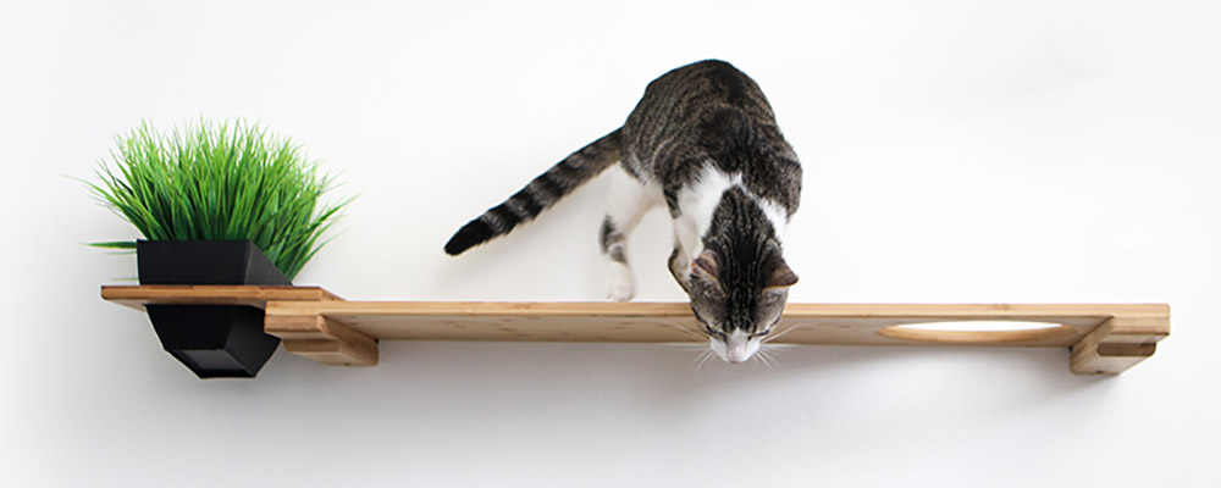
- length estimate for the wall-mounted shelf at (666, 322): 3.4 ft
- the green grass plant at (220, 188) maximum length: 0.8 ft
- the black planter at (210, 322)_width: 0.5 ft
